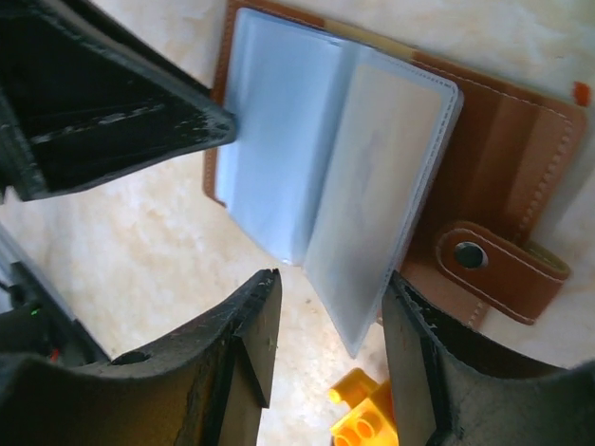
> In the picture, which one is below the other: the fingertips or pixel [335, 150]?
the fingertips
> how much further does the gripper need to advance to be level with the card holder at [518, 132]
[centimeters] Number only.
1.9
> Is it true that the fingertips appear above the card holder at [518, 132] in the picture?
no
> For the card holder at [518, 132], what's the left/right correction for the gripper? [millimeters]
58 to the right
